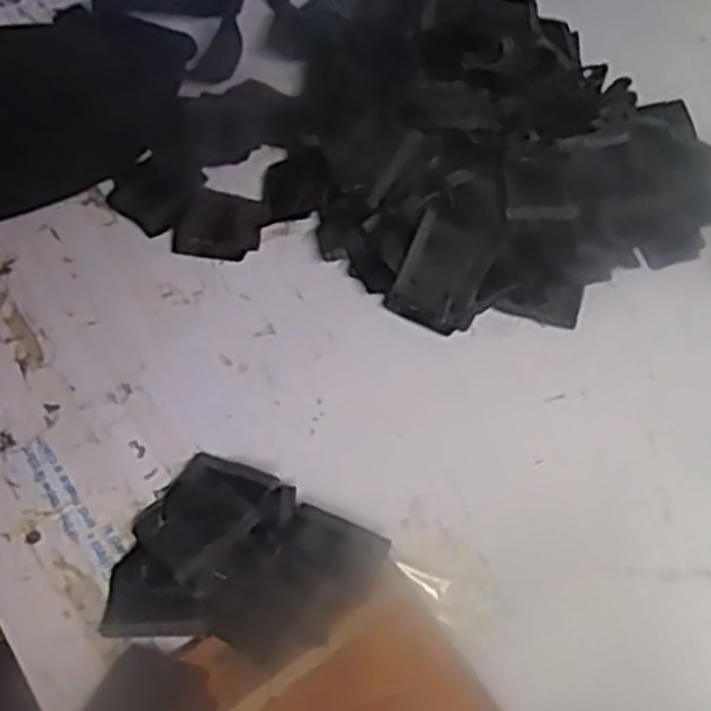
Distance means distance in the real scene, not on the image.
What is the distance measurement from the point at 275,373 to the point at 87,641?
18.0 centimetres

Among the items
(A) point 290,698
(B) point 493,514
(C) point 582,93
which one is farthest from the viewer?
(C) point 582,93

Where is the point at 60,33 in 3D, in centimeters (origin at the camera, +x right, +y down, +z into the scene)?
(-19.7, -21.6, 61.0)

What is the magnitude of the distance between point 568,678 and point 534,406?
0.157 metres

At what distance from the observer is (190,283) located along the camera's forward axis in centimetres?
57.2

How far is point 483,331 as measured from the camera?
1.836ft

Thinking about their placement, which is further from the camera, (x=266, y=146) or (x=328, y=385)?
(x=266, y=146)

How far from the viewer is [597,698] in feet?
1.512

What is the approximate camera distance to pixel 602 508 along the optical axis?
0.514 m

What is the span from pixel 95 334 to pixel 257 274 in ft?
0.348

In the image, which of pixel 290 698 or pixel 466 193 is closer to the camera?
pixel 290 698

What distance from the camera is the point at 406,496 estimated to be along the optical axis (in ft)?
1.672

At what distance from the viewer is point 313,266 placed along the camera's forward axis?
1.910 feet

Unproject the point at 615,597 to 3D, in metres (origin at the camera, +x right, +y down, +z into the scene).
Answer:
(0.143, 0.133, 0.488)

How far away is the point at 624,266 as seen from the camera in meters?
0.575

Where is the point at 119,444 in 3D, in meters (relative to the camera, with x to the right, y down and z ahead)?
(-0.134, 0.051, 0.520)

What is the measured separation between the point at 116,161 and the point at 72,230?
55mm

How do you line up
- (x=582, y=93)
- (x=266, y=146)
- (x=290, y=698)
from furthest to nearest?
(x=266, y=146)
(x=582, y=93)
(x=290, y=698)

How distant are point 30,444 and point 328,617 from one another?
0.198m

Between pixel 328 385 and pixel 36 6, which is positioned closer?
pixel 328 385

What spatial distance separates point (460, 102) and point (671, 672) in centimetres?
35.4

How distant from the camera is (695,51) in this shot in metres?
0.695

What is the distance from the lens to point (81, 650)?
467mm
